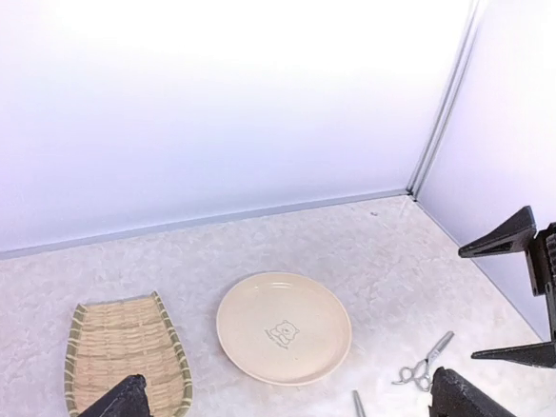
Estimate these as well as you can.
**Current distance from fingertips to the cream round plate seen at (283, 327), in metres? Number only.**
0.414

